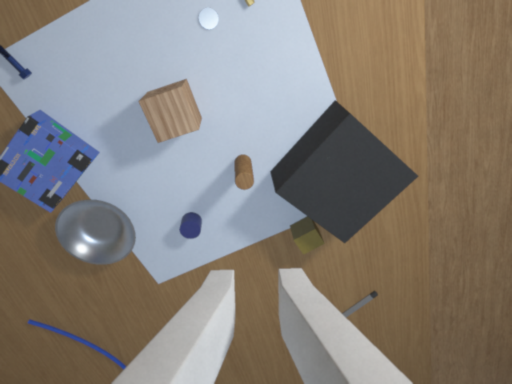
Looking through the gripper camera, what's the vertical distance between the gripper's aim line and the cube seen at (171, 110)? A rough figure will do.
Up by 8 centimeters
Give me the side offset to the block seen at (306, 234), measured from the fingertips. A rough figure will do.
Right by 7 centimeters
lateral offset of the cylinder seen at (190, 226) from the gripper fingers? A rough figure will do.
Left by 9 centimeters
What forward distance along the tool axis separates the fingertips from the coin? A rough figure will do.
30 centimeters
